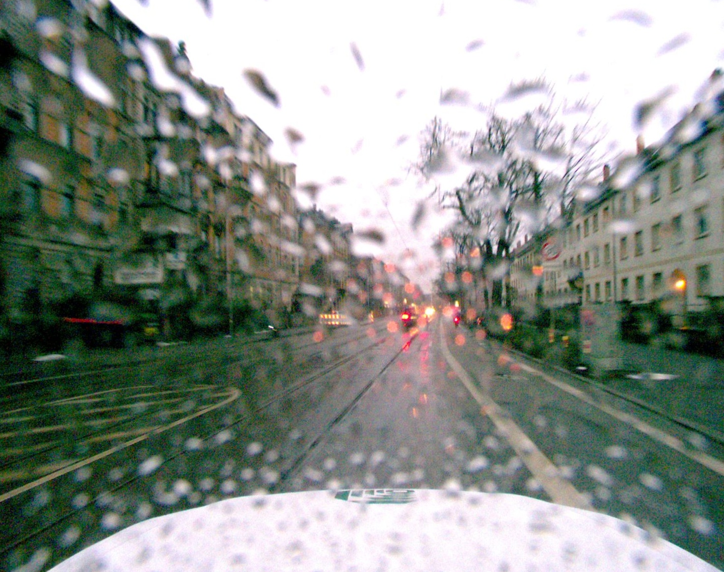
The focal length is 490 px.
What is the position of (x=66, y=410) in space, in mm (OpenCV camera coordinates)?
(-4789, 1999, 7906)

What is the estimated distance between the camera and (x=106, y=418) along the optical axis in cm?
700

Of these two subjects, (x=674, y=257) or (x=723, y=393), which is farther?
(x=674, y=257)

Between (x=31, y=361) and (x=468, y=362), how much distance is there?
1321 centimetres

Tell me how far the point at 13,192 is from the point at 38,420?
1929 centimetres

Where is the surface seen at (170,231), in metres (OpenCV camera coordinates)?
(-11.59, -3.22, 29.76)

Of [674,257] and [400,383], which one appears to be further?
[674,257]

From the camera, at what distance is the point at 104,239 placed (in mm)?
27690

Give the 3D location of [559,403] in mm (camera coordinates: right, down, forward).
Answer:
(3108, 1837, 7572)

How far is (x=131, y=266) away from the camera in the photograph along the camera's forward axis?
22979 millimetres

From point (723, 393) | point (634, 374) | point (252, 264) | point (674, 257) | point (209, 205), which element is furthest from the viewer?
point (252, 264)

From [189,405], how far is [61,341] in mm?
11562

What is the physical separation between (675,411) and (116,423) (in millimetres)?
7908

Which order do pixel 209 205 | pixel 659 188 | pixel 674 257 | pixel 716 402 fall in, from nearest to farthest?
1. pixel 716 402
2. pixel 674 257
3. pixel 659 188
4. pixel 209 205

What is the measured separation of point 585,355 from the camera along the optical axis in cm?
1171

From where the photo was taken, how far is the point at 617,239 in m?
37.3

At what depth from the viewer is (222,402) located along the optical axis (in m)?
8.37

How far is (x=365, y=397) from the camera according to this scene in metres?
8.47

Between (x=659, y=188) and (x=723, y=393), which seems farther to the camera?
(x=659, y=188)

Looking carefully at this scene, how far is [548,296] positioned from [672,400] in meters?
57.3

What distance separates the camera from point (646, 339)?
17.5 meters

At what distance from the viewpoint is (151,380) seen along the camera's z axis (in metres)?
10.7

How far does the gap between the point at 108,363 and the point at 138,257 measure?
8.90 meters
